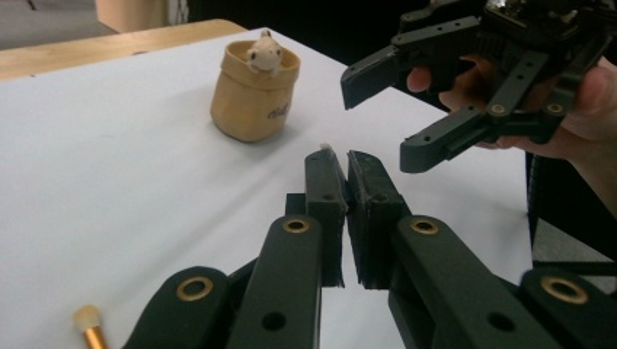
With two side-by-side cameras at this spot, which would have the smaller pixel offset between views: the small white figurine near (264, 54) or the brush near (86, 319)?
the small white figurine
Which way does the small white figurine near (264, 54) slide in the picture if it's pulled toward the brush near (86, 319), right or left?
left
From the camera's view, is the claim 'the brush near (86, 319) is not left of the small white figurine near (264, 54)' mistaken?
yes
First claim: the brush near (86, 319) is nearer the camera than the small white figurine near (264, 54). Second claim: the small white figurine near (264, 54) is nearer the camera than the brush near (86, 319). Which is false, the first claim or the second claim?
the second claim
